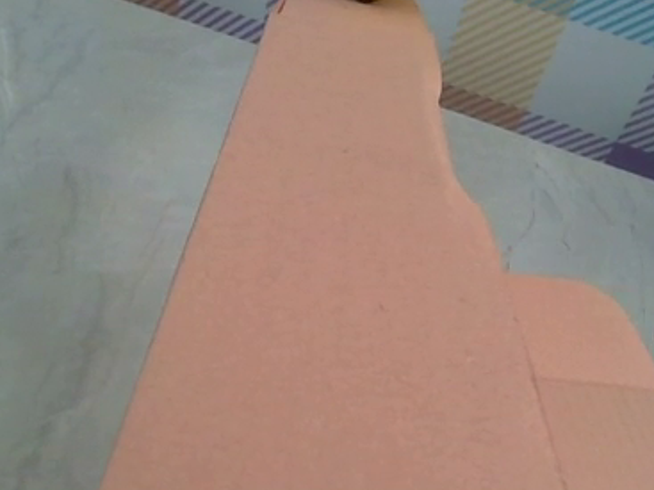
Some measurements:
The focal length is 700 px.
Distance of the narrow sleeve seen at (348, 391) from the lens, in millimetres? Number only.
64
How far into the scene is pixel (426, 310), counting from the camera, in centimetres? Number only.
8
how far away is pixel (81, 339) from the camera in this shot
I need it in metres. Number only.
0.35
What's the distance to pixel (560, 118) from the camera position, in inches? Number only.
26
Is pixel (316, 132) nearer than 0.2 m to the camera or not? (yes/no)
yes
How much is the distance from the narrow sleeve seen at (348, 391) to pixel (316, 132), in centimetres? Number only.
6
